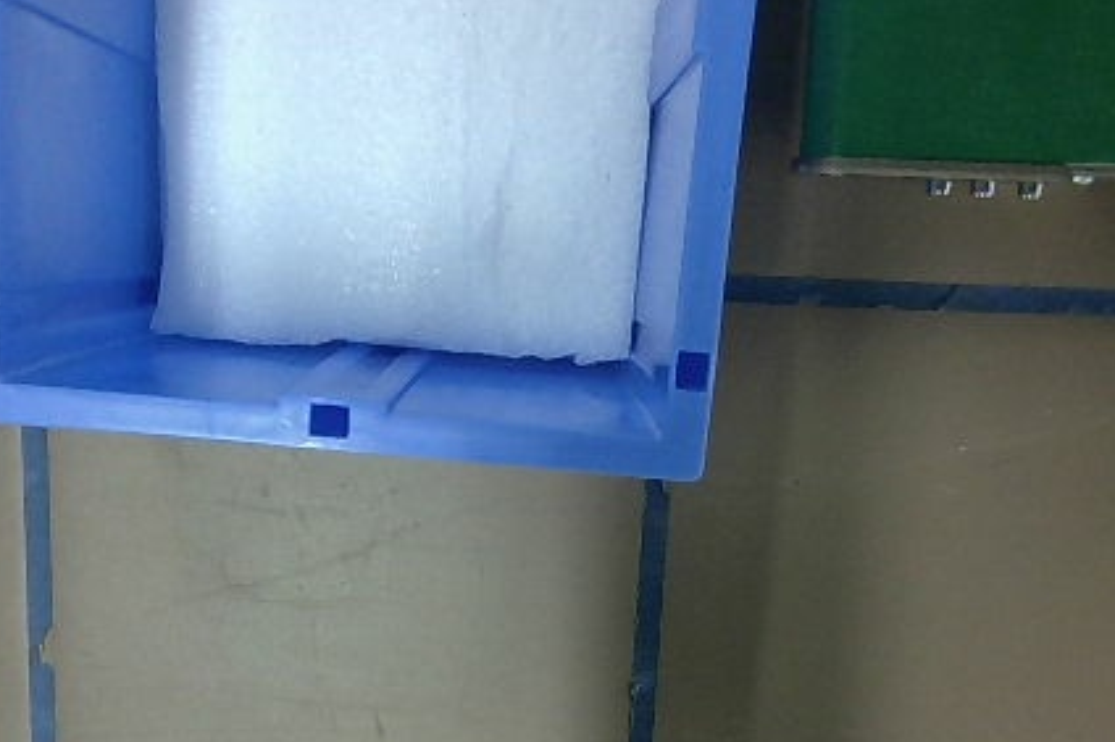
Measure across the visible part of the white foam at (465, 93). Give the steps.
Physical span ≈ 16.1 cm
Edges: (161, 77), (644, 103)
Span in pixels = sqrt((644 - 161)^2 + (103 - 77)^2) = 484 px
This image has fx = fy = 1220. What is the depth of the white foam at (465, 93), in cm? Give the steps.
Distance from the camera = focal length * physical span / span in pixels = 1220 * 16.1 / 484 = 40.6 cm
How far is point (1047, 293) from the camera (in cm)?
45.1
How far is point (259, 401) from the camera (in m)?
0.329
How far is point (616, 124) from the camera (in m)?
0.407
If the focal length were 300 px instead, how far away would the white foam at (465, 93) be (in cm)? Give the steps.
Distance from the camera = focal length * physical span / span in pixels = 300 * 16.1 / 484 = 10.0 cm
